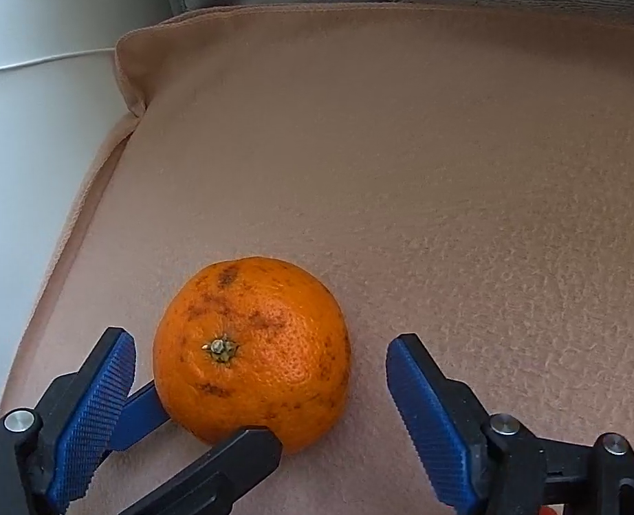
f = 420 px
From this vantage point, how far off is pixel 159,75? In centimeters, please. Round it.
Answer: 25 cm
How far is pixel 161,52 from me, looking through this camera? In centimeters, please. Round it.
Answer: 24 cm
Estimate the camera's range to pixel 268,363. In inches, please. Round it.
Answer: 5 in
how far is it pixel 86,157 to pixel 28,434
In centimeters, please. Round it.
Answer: 25 cm
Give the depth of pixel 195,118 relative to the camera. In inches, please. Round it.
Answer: 9 in
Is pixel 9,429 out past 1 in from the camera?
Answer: yes
